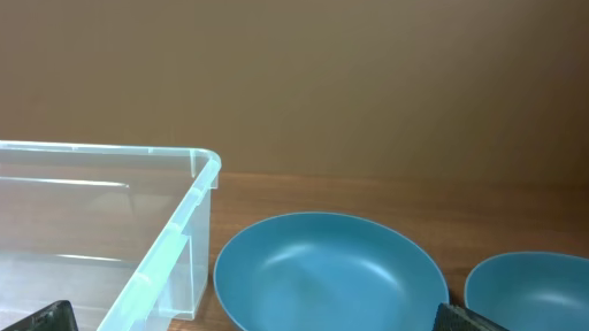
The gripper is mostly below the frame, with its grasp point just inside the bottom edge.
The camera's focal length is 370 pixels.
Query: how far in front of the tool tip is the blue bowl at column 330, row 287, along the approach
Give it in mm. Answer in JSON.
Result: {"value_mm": 229}
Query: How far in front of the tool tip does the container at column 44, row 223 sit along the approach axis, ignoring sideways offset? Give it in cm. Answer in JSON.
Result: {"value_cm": 27.6}
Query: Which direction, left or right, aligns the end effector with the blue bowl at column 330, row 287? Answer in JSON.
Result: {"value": "right"}
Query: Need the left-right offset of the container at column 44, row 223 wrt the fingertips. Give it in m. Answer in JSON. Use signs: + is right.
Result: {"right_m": -0.242}
